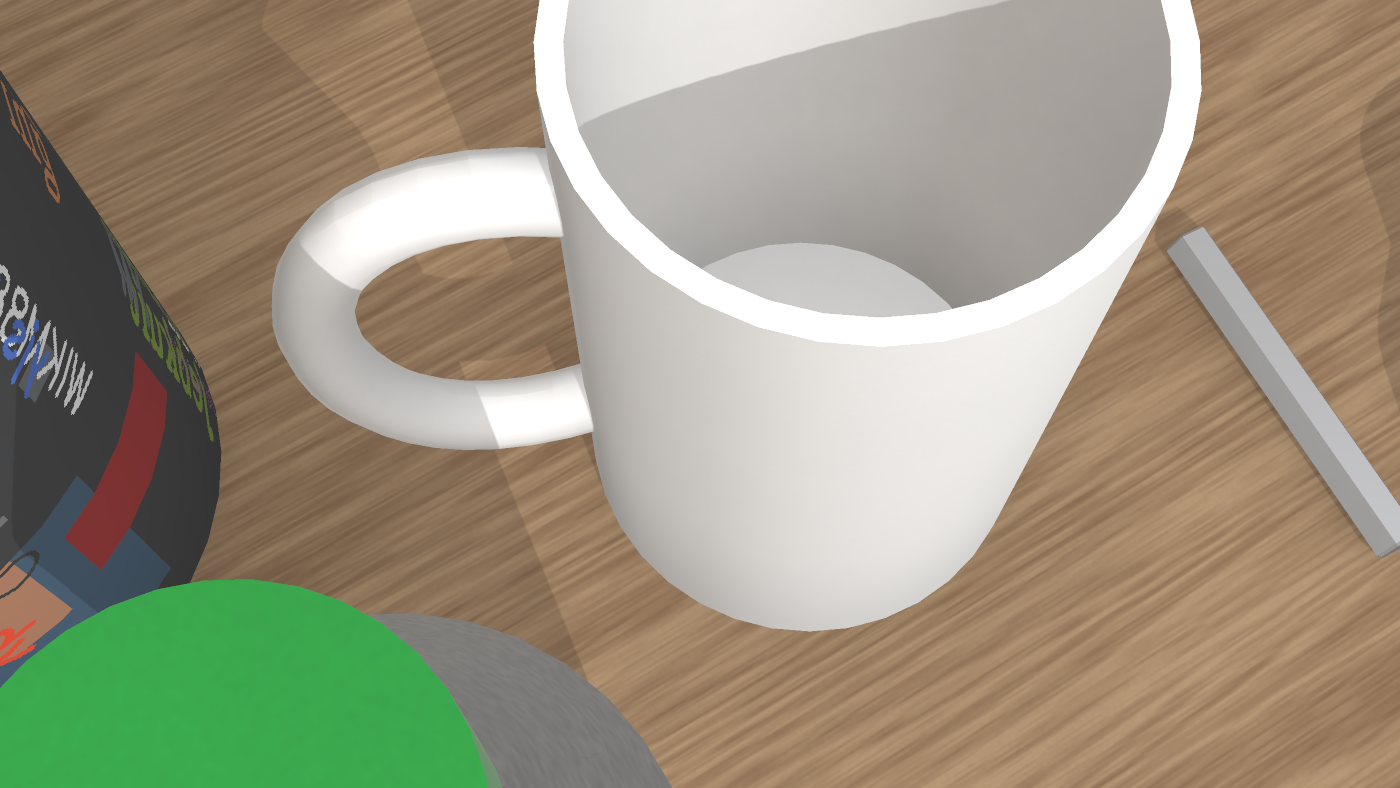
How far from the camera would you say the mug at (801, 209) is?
0.270 metres

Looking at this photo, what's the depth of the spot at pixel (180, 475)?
0.243 metres

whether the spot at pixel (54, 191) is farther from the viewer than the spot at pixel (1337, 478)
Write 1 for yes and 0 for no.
0

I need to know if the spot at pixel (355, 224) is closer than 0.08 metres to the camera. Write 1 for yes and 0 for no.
0

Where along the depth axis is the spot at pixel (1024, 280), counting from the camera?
0.242 metres

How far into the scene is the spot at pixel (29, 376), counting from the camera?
0.192 metres

